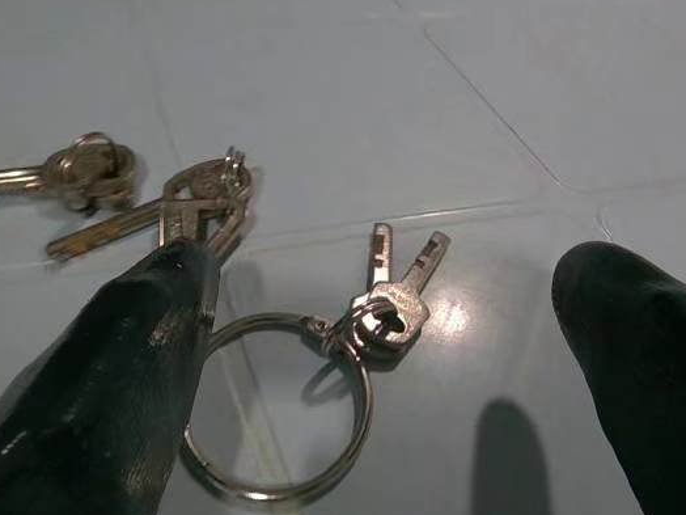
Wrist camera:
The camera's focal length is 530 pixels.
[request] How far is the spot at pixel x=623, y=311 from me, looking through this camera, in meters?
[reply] 0.08m or so.
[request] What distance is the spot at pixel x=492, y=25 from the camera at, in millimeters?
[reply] Maybe 212mm.
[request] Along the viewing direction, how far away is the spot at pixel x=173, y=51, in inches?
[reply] 7in, roughly.
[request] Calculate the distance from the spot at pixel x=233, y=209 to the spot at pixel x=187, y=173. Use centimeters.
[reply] roughly 2cm
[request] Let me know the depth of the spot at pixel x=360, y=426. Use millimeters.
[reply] Somewhere near 110mm.
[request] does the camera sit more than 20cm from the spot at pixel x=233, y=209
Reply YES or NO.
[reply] NO
